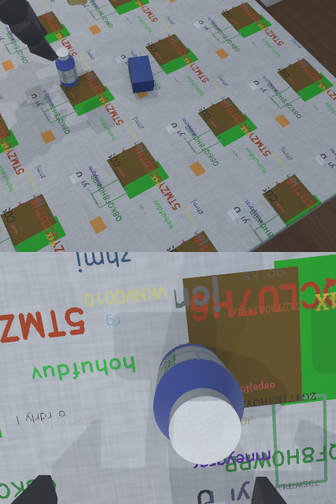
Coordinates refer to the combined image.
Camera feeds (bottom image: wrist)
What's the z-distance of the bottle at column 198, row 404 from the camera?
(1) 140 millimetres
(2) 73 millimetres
(1) 140 millimetres

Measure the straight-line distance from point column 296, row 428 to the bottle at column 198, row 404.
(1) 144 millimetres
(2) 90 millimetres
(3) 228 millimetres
(1) 144 millimetres

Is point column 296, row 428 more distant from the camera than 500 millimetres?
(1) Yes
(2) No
(2) No

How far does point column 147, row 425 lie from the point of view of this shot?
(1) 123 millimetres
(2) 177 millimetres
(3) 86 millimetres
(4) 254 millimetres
(4) 254 millimetres

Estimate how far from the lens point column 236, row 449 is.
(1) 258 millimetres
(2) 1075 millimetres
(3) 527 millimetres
(1) 258 millimetres

